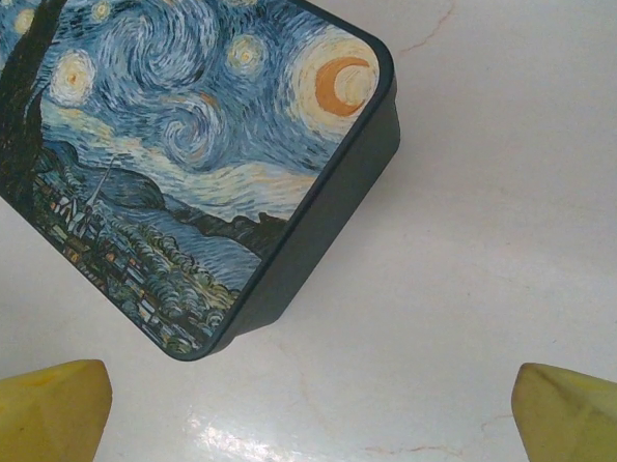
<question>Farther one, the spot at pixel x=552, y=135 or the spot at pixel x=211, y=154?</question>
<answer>The spot at pixel x=552, y=135</answer>
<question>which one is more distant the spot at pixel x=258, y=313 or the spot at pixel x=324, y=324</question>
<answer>The spot at pixel x=324, y=324</answer>
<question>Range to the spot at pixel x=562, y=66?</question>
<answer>182 mm</answer>
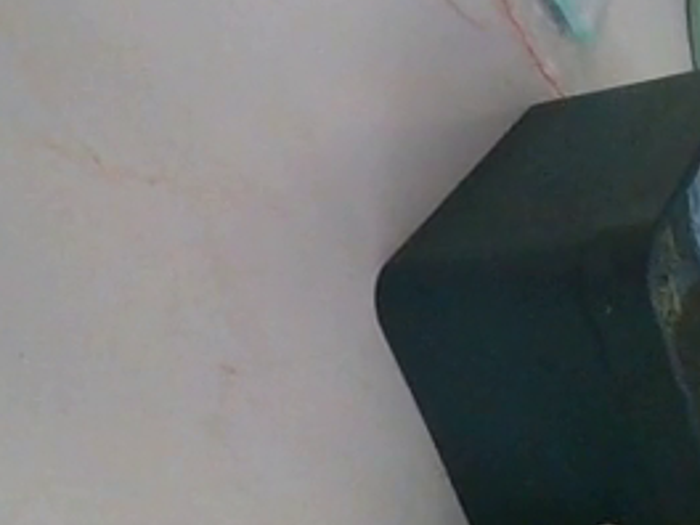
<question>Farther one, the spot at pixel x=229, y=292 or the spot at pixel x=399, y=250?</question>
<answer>The spot at pixel x=399, y=250</answer>
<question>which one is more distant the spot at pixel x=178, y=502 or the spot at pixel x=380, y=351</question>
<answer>The spot at pixel x=380, y=351</answer>
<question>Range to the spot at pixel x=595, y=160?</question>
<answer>266 mm</answer>
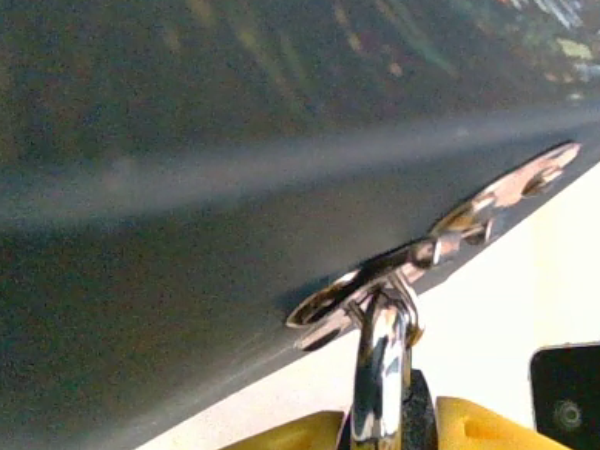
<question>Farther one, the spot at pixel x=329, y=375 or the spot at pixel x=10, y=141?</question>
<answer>The spot at pixel x=329, y=375</answer>
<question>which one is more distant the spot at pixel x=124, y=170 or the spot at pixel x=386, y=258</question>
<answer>The spot at pixel x=386, y=258</answer>
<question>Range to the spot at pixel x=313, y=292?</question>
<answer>80 mm</answer>
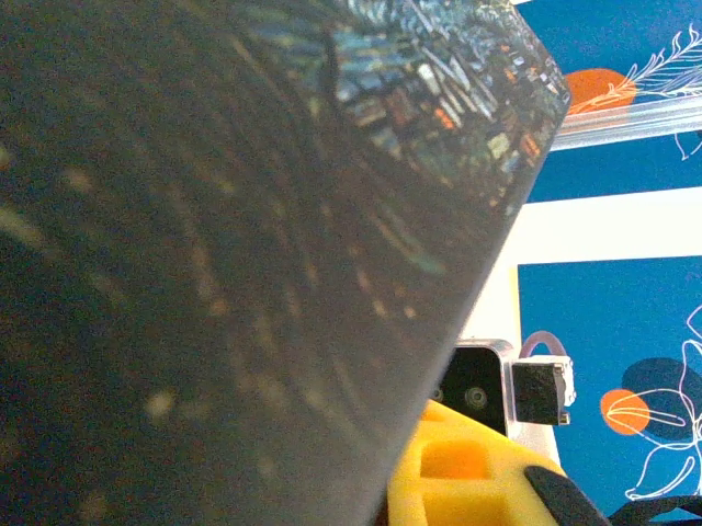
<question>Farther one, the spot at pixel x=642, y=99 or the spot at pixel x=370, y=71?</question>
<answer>The spot at pixel x=642, y=99</answer>
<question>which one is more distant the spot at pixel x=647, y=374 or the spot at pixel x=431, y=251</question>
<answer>The spot at pixel x=647, y=374</answer>
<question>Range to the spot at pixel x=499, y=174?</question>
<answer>74 mm</answer>
